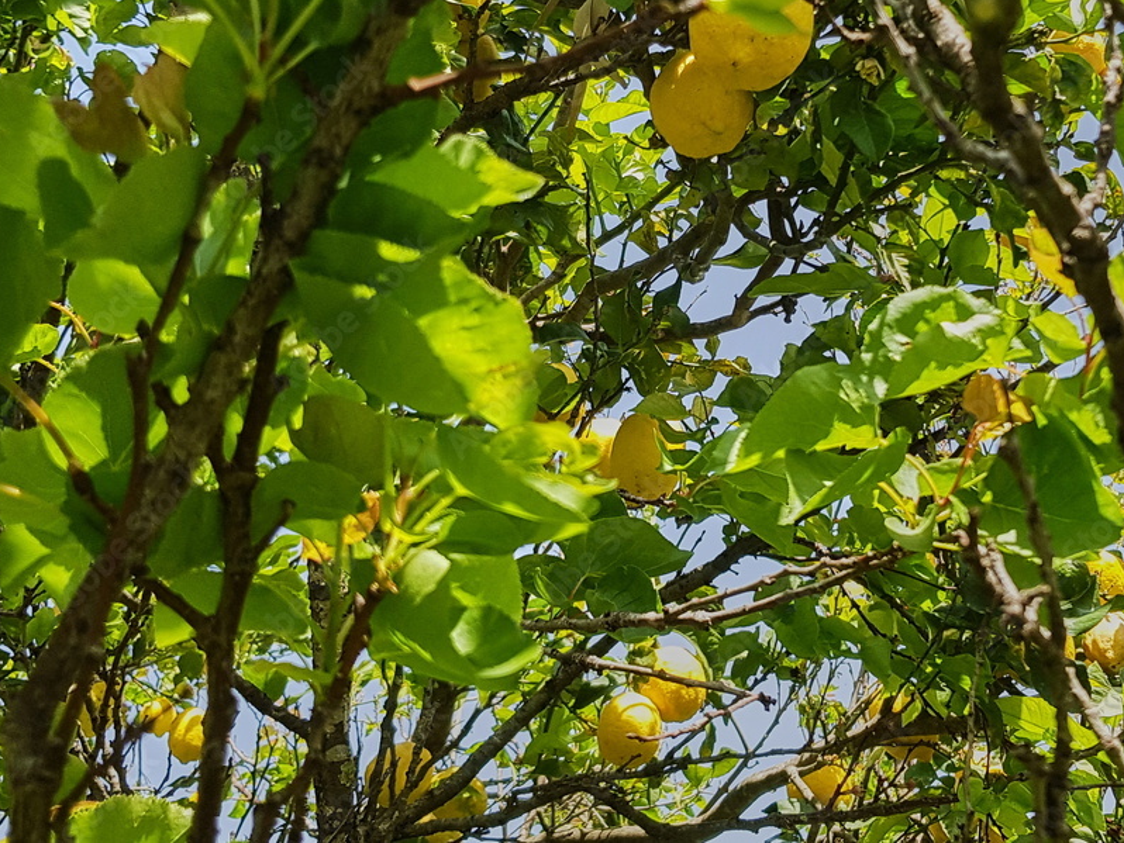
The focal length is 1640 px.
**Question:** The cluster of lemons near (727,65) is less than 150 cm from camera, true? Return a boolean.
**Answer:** True

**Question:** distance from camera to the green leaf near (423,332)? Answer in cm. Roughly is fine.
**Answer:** About 50 cm.

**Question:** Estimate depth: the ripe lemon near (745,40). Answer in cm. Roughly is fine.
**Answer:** About 91 cm.

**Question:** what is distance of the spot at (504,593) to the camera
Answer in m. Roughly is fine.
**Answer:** About 0.56 m.

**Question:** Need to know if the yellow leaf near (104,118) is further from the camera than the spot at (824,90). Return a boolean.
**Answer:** False

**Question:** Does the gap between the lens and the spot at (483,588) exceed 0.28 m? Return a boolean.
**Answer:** True

